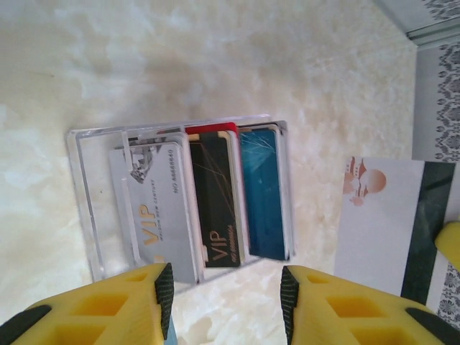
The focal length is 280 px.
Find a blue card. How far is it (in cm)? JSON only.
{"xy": [259, 157], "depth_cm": 17.7}
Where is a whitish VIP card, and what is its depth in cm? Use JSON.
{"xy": [154, 182], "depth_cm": 17.0}
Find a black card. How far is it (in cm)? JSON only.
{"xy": [208, 146], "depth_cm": 17.0}
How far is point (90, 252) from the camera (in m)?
0.182
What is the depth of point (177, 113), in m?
0.222
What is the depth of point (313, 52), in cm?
34.8
